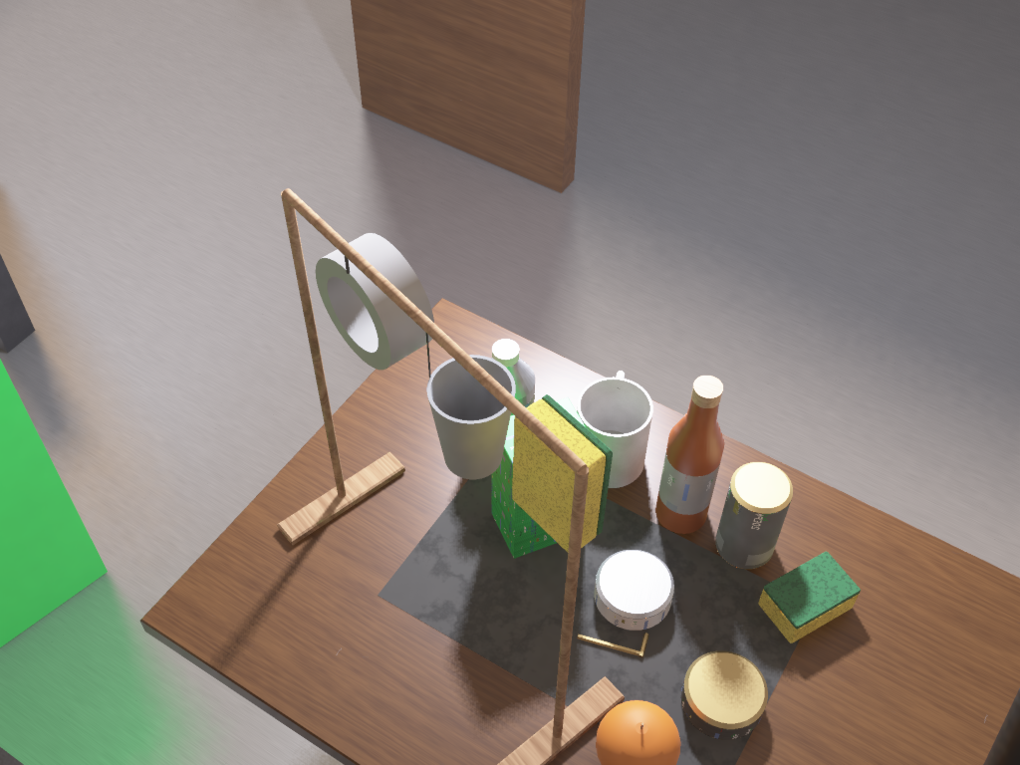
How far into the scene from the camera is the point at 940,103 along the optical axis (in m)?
3.193

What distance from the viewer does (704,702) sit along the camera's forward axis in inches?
46.68

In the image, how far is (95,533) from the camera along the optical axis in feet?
7.586

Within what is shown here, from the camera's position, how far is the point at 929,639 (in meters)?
1.270

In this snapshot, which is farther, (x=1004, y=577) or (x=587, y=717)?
(x=1004, y=577)

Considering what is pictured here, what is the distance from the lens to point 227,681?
1246mm

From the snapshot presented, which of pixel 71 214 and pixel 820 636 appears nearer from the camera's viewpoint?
pixel 820 636

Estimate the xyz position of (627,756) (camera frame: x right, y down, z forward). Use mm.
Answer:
(111, 355, 1117)

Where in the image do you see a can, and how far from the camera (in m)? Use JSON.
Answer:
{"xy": [634, 590], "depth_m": 1.266}

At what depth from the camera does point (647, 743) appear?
1118mm

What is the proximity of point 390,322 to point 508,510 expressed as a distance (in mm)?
357

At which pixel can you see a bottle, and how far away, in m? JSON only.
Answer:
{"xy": [692, 461], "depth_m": 1.246}

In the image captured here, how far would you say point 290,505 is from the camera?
1374mm

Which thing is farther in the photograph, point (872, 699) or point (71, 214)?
point (71, 214)

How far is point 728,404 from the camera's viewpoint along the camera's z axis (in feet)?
8.290

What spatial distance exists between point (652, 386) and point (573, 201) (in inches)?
24.14

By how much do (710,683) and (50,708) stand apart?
1.374 meters

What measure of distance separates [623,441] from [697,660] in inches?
10.00

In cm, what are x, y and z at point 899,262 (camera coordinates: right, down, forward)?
(92.9, -28.6, 280.5)
